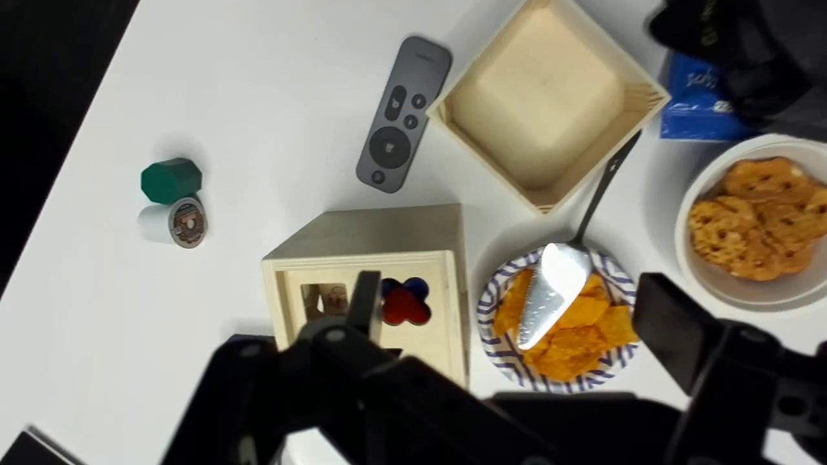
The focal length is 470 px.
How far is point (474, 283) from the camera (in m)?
0.474
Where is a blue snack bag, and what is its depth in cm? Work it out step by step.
Position in the image: (699, 118)
Edges: (709, 140), (712, 65)
Apparent span = sqrt((712 - 709)^2 + (140 - 65)^2) = 75 px
Real span ≈ 5.9 cm
Distance from the camera = focal length * real span / apparent span = 470 * 5.9 / 75 = 37.0 cm
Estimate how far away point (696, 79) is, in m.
0.385
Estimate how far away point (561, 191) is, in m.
0.402
